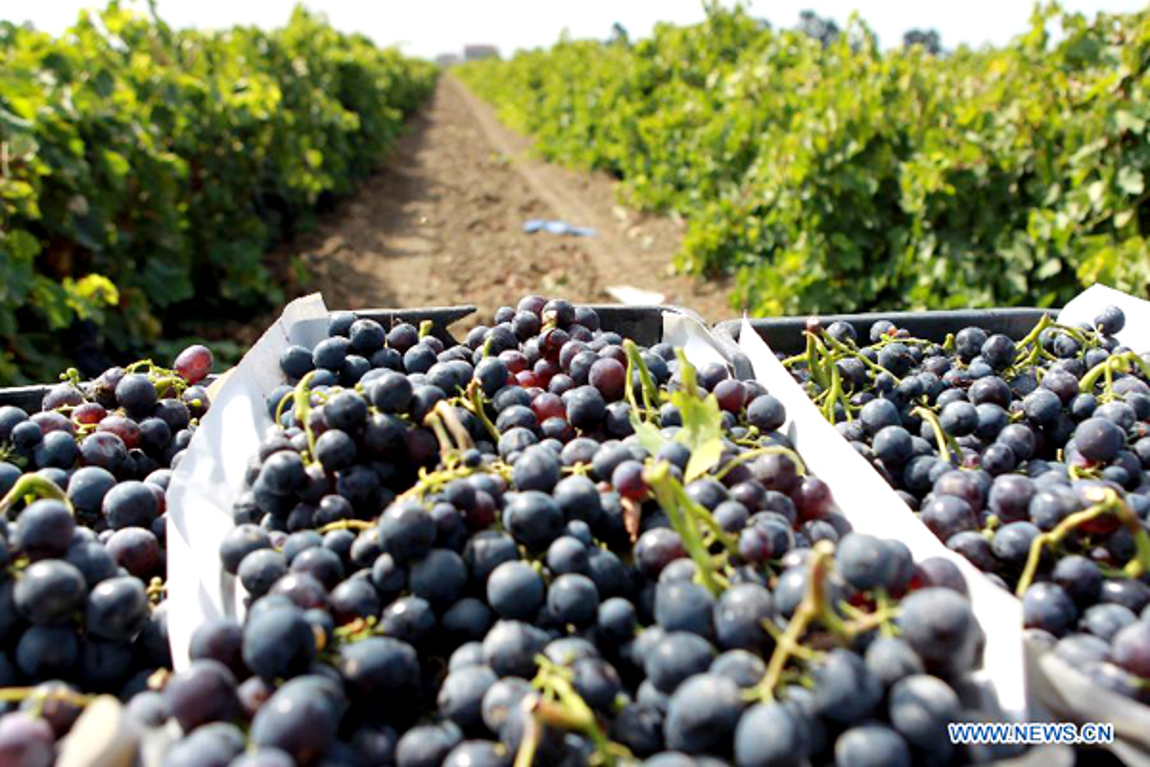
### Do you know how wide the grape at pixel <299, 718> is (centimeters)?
Roughly 1.7 centimeters.

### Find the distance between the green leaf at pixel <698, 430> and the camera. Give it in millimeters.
Roughly 324 millimeters.

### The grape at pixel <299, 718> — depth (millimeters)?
Roughly 249 millimeters.

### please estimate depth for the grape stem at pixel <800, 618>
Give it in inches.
Roughly 10.0 inches.

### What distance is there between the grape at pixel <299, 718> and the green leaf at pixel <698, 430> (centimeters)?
Roughly 13.8 centimeters.

